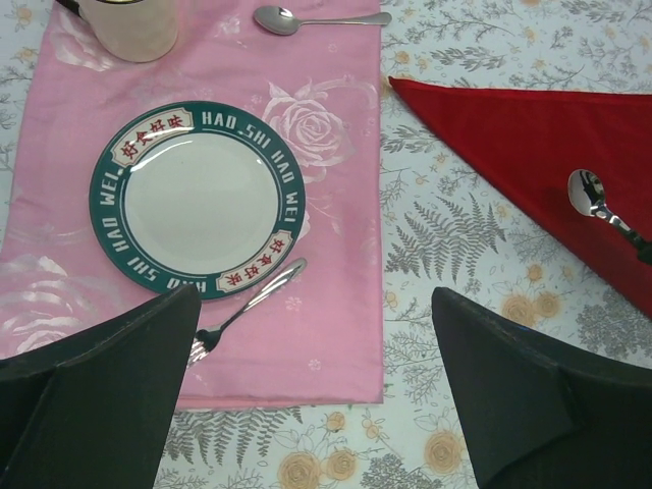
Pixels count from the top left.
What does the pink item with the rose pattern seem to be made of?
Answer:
It seems to be made of fabric.
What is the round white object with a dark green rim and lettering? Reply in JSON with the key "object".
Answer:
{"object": "plate"}
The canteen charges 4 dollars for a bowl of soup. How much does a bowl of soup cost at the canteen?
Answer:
A bowl of soup costs 4 dollars.
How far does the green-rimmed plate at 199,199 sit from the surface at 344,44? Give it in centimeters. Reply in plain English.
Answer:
The 3D distance between the surface at 344,44 and the green-rimmed plate at 199,199 comes to 25.7 cm.
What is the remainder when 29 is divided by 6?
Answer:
The remainder is 5.
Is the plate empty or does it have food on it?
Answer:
The plate is empty.
